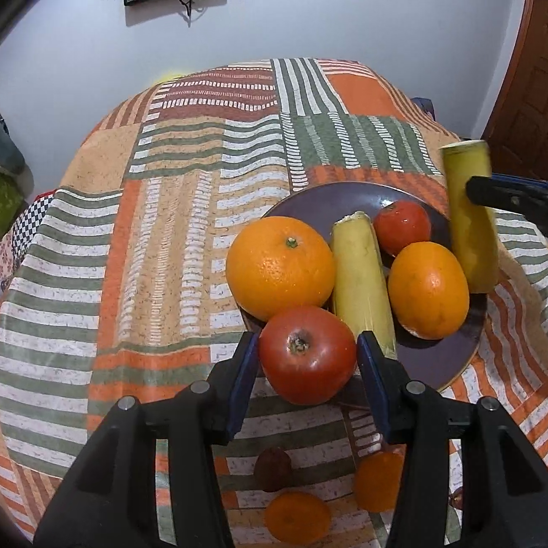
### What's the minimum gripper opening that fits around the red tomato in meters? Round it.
approx. 0.04m

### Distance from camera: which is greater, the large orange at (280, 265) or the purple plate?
the purple plate

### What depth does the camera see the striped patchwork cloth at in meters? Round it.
approx. 0.20m

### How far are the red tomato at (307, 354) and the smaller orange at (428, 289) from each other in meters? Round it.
approx. 0.08m

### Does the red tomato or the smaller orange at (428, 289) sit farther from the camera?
the smaller orange

